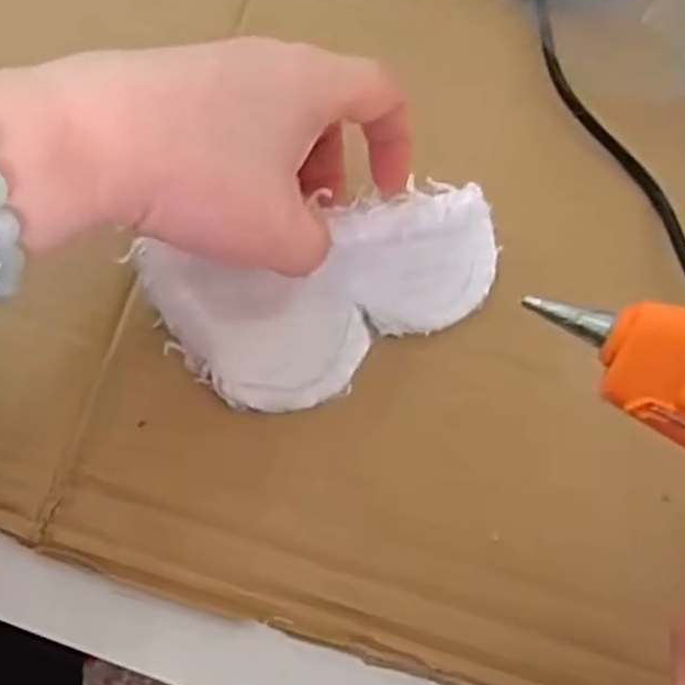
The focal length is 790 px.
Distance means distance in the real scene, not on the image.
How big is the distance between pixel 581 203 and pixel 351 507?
161mm

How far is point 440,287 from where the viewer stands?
12.00 inches

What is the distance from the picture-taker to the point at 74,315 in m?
0.288

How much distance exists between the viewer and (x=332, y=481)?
283 mm

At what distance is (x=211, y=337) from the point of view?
0.276 m

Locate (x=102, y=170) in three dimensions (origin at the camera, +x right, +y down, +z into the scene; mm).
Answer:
(-62, -44, 196)

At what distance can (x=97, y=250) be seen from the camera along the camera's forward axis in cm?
29.8

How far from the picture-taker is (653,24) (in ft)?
1.257

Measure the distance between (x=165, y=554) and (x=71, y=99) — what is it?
0.491 feet

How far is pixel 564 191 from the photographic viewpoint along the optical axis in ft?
1.132

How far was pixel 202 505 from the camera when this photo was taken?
26.8 cm

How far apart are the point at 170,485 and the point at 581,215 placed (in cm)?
19.9

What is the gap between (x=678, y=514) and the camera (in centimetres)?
29.1

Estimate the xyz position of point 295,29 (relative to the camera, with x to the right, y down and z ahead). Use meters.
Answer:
(-0.024, -0.140, 0.360)

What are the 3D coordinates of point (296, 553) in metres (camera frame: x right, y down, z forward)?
(-0.018, 0.073, 0.269)
